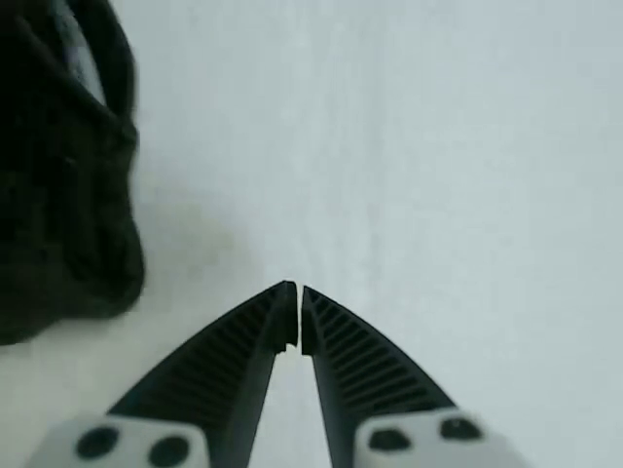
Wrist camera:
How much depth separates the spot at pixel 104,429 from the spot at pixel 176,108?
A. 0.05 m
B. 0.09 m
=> B.
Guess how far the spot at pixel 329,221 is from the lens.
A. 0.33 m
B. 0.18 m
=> B.
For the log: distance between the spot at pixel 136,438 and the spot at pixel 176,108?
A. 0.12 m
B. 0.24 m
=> A.
